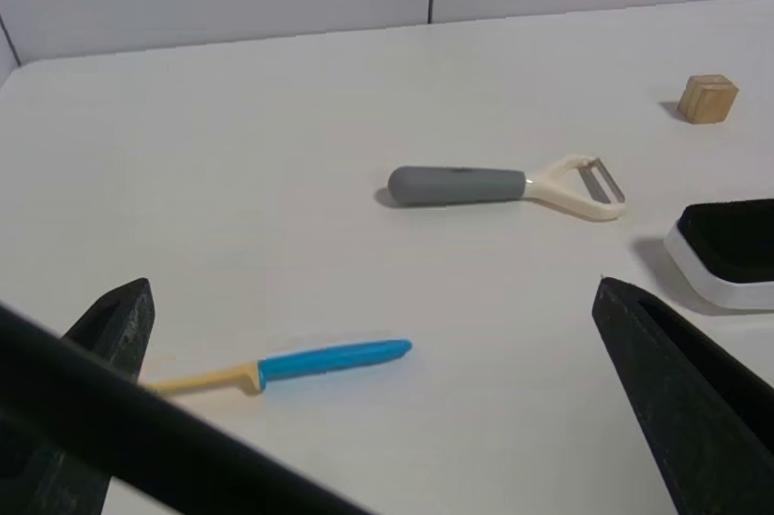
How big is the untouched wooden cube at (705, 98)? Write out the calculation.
True span ≈ 3.3 cm
Opposite edges: (685, 90), (730, 108)
Span in pixels = √((730 - 685)² + (108 - 90)²) = 48 px
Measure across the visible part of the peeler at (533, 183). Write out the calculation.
True span ≈ 14.3 cm
Opposite edges: (392, 173), (620, 190)
Span in pixels = √((620 - 392)² + (190 - 173)²) = 229 px
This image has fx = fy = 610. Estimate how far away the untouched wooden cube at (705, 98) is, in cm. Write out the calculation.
Depth = focal length · true span / span in pixels = 610 · 3.3 / 48 = 41.9 cm
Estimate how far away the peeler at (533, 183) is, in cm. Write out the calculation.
Depth = focal length · true span / span in pixels = 610 · 14.3 / 229 = 38.1 cm
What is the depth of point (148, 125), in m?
0.481
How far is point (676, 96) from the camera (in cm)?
45.9
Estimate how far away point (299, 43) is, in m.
0.573
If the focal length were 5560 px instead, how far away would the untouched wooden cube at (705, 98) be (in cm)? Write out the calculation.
Depth = focal length · true span / span in pixels = 5560 · 3.3 / 48 = 382.2 cm
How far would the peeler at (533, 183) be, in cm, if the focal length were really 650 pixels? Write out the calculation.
Depth = focal length · true span / span in pixels = 650 · 14.3 / 229 = 40.6 cm
